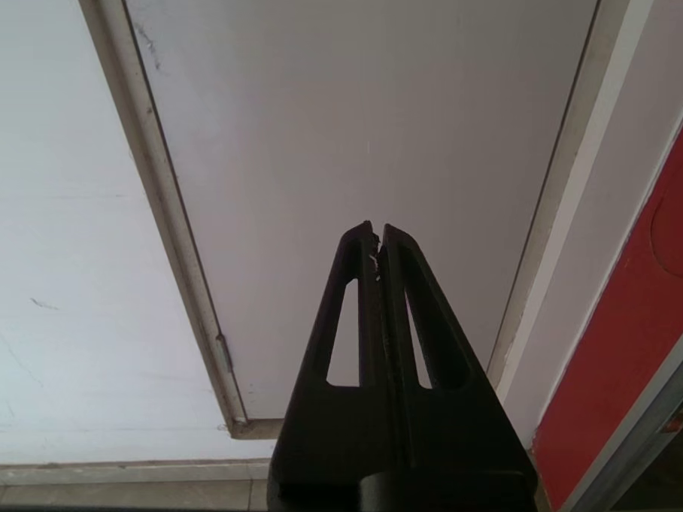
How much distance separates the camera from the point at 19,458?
3.674 ft

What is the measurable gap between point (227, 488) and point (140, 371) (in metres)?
0.44

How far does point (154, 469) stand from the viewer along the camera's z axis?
3.736 feet

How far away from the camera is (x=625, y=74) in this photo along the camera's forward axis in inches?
21.66

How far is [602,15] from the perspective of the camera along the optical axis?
541 millimetres

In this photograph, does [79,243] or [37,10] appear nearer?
[37,10]

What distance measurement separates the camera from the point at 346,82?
22.73 inches

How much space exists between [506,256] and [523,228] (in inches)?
2.23

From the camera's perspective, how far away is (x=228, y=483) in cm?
116.6

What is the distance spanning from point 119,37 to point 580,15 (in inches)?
19.86

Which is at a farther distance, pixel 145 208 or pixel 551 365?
pixel 551 365

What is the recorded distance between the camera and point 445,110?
1.986 feet

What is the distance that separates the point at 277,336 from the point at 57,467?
70.9 cm

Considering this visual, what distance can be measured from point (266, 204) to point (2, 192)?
1.124 feet

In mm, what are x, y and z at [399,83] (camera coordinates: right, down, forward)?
(67, -204, 580)

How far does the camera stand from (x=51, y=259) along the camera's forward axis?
710mm

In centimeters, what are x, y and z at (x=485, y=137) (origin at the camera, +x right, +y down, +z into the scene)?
(18.4, -15.2, 63.3)

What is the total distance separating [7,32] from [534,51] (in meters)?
0.57

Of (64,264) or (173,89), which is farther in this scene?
(64,264)

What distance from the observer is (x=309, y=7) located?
522 mm

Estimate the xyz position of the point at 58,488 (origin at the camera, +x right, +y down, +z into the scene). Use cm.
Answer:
(-68.9, 56.5, 116.9)

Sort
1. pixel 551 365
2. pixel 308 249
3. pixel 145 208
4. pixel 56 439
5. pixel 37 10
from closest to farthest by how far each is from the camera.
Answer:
pixel 37 10, pixel 145 208, pixel 308 249, pixel 551 365, pixel 56 439

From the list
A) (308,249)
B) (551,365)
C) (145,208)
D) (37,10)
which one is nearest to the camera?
(37,10)
